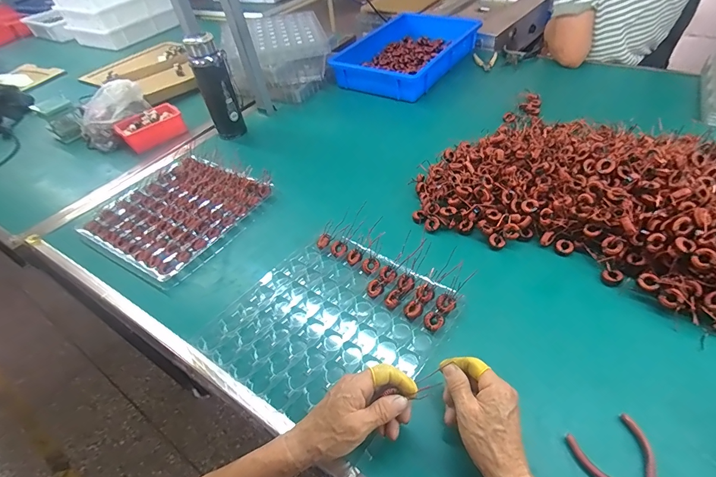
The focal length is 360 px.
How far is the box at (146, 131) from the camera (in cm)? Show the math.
Endpoints: (120, 138), (181, 112)
Physical size ≈ 16.9 cm
Size in pixels = √((181 - 120)² + (138 - 112)²) = 66 px
Depth = focal length × physical size / size in pixels = 360 × 16.9 / 66 = 92.2 cm
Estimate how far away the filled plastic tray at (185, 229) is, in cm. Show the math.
Endpoints: (77, 230), (271, 185)
Physical size ≈ 39.3 cm
Size in pixels = √((271 - 77)² + (230 - 185)²) = 199 px
Depth = focal length × physical size / size in pixels = 360 × 39.3 / 199 = 71.1 cm
